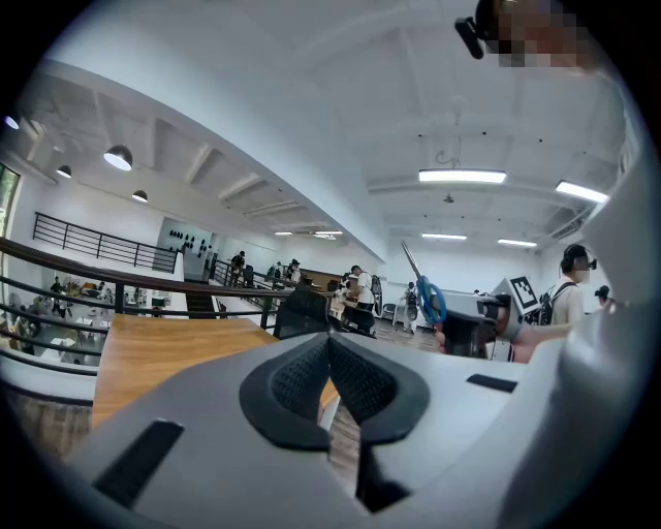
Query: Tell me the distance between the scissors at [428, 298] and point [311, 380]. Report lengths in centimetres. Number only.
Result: 21.0
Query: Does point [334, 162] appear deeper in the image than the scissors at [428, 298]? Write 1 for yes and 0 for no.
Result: 1
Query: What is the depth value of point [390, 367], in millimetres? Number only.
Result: 61
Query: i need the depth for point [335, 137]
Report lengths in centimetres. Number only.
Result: 218.0
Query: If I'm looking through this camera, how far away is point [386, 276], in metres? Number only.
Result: 5.441
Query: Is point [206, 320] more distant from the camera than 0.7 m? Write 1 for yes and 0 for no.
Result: 1
